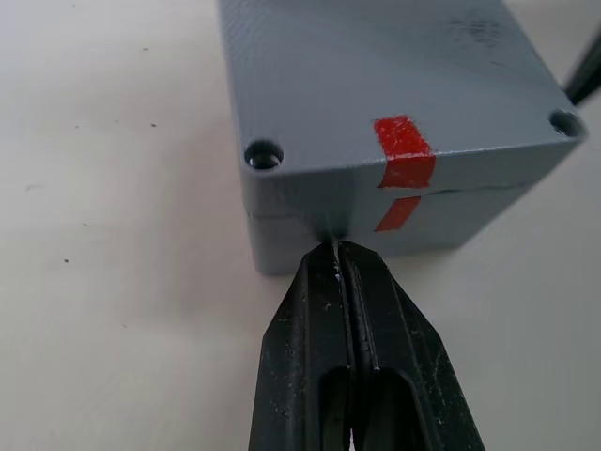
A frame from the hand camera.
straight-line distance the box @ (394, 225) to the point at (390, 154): 27 mm
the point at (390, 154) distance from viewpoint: 72 mm
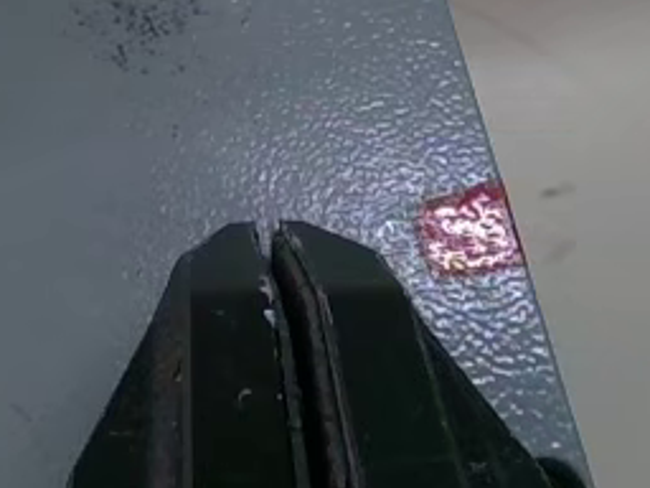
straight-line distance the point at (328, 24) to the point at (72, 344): 49 mm
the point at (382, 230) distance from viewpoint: 110 mm
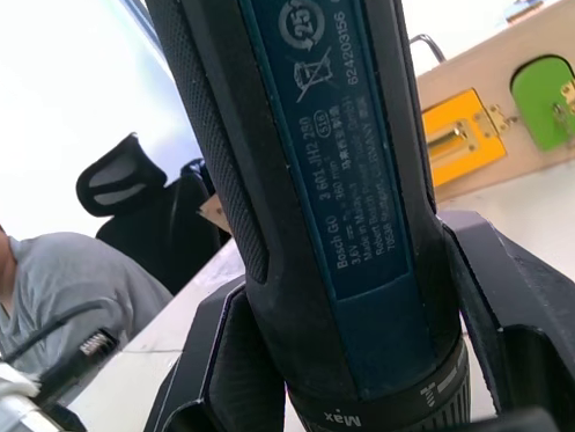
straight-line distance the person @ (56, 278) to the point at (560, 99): 902 mm
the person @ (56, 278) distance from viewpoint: 912 mm
